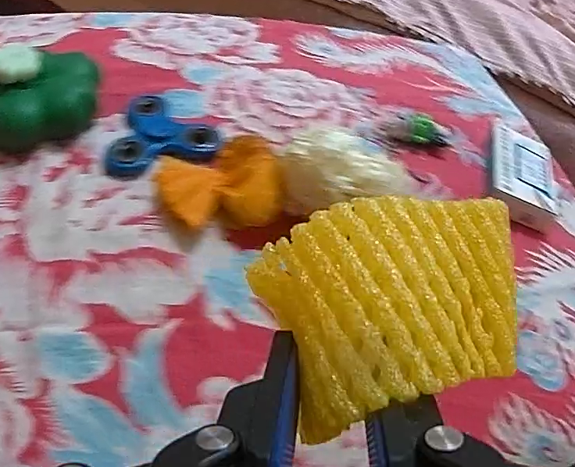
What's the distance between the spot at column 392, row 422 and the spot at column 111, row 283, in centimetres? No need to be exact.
17
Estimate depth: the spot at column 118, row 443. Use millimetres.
169
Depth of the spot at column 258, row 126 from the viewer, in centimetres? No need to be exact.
31
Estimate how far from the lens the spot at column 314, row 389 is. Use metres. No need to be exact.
0.10
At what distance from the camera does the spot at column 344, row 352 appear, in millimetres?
99
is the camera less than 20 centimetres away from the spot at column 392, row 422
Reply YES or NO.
YES
